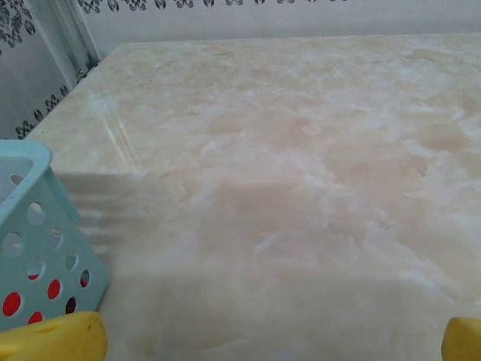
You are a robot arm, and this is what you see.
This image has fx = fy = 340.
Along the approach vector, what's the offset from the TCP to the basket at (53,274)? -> 4.4 centimetres
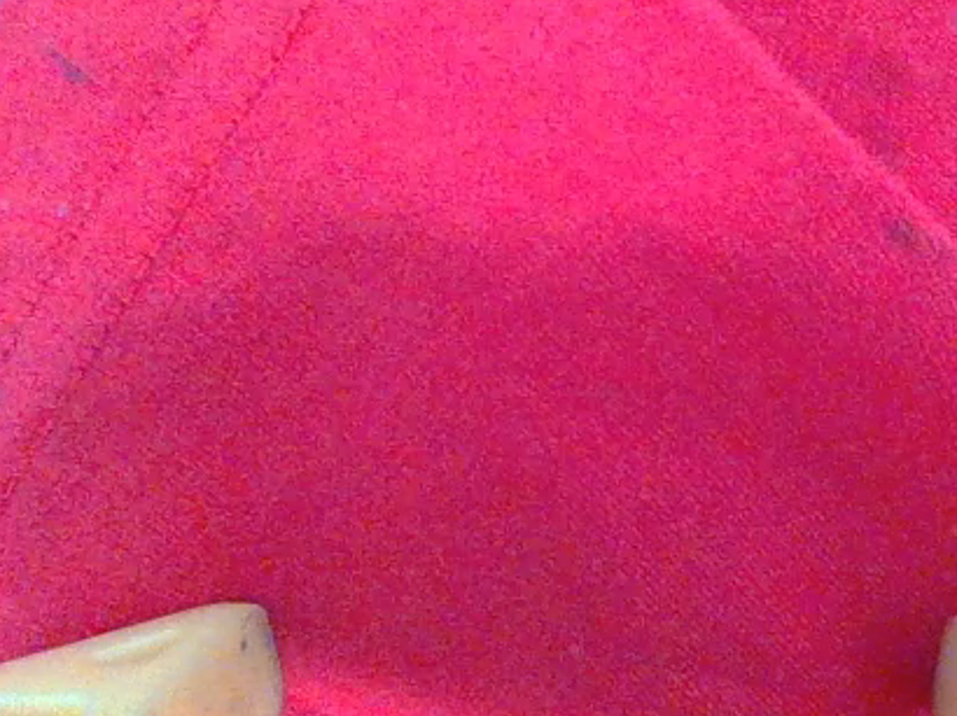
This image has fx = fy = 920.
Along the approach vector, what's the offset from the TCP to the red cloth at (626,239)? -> 1.8 centimetres
